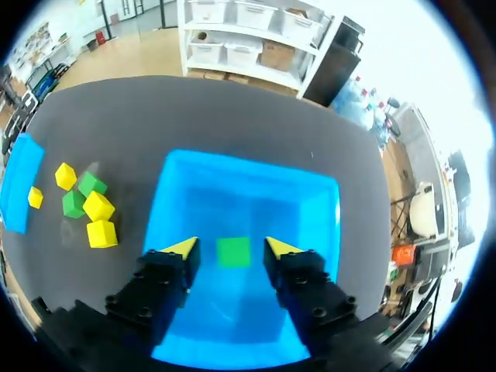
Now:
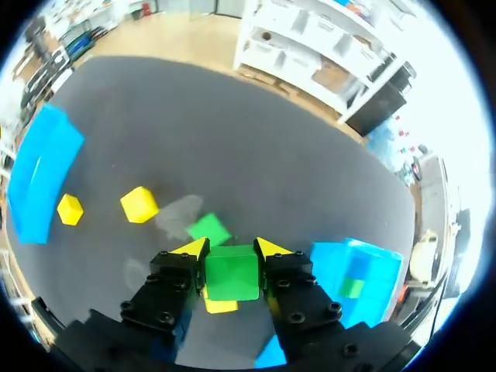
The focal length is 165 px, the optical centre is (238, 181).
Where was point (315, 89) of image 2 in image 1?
[265, 73]
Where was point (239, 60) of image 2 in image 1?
[186, 65]
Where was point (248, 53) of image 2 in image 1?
[192, 57]
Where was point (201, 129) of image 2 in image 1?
[105, 122]
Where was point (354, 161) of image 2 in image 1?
[243, 102]
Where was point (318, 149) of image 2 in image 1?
[193, 104]
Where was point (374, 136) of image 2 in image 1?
[338, 103]
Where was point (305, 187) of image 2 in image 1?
[174, 136]
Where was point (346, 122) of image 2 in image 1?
[305, 97]
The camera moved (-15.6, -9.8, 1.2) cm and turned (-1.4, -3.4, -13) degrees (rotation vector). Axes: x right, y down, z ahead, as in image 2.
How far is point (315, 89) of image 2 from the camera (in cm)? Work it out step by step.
Same point in image 1: (265, 73)
Lens distortion: too large to triangulate
Depth by eye ≈ 109.2 cm
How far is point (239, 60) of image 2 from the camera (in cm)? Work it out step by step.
Same point in image 1: (186, 65)
Lens distortion: too large to triangulate
Depth by eye ≈ 112.5 cm
